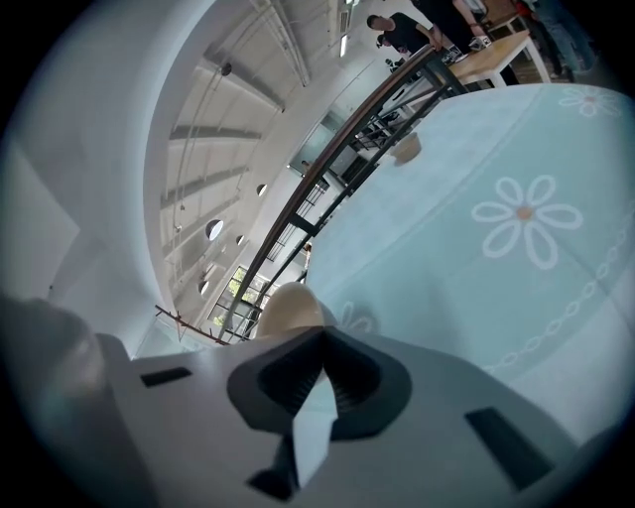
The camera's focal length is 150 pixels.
Question: closer to camera: the spot at pixel column 228, row 144 or the spot at pixel column 449, row 168?
Answer: the spot at pixel column 449, row 168

Question: Along the viewing direction, how far away is the spot at pixel column 403, row 303 in cm?
Answer: Depth: 20.9cm.

Question: The spot at pixel column 369, row 147 — depth in cm?
Answer: 357.1cm or so.

Question: I'd like to know which is nearer the camera: the spot at pixel column 363, row 196 or the spot at pixel column 427, row 233.
Answer: It looks like the spot at pixel column 427, row 233 is nearer.

Question: Give me the depth of the spot at pixel column 317, row 296. In cm, please.
Answer: It's about 44.5cm away.

Question: how far the spot at pixel column 317, row 296 from the spot at pixel column 427, row 233
In cm, please.
Answer: Looks like 33.4cm.

Question: How far is the spot at pixel column 363, row 196 away from the spot at pixel column 228, row 144 in cm?
Answer: roughly 511.2cm

